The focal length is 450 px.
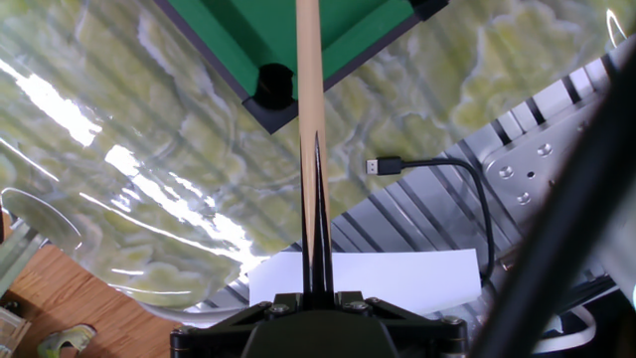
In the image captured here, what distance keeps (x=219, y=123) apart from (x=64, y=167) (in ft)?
0.610

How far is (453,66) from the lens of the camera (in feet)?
1.462

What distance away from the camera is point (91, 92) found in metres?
0.457

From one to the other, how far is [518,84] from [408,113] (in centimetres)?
11.2

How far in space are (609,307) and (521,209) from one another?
25.6cm

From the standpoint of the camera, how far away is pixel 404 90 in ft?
1.506

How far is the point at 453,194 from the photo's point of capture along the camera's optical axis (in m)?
0.533

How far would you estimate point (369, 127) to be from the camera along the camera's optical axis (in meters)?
0.482

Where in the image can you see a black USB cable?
(438,162)

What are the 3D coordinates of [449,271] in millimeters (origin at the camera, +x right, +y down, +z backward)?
(138, 94, -487)

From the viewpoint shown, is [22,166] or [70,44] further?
[22,166]

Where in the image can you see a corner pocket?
[273,85]

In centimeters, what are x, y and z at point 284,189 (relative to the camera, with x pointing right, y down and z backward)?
(-4.4, 0.5, -52.7)

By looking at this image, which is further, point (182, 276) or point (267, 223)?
point (182, 276)

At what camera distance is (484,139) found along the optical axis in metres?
0.494

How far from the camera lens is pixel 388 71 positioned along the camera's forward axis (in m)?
0.448

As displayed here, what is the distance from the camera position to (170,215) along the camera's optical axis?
54.3cm

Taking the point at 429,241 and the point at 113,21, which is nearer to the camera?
the point at 113,21

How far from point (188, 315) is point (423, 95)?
437 millimetres

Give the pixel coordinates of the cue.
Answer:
[309, 60]
